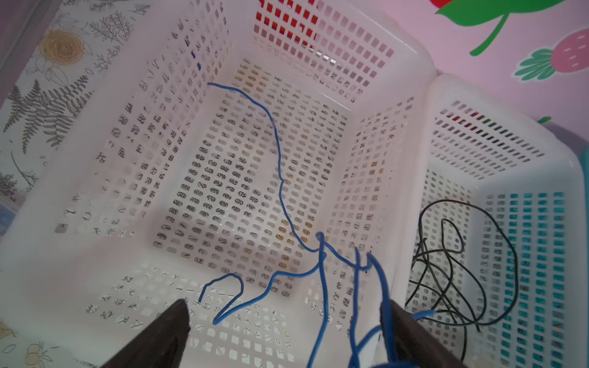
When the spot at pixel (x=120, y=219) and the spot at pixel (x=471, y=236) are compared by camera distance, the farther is the spot at pixel (x=471, y=236).
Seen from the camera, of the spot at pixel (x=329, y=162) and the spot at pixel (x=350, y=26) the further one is the spot at pixel (x=329, y=162).
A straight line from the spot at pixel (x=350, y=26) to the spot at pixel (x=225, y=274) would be 30.0 cm long.
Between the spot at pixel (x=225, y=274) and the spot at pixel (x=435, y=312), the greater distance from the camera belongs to the spot at pixel (x=435, y=312).
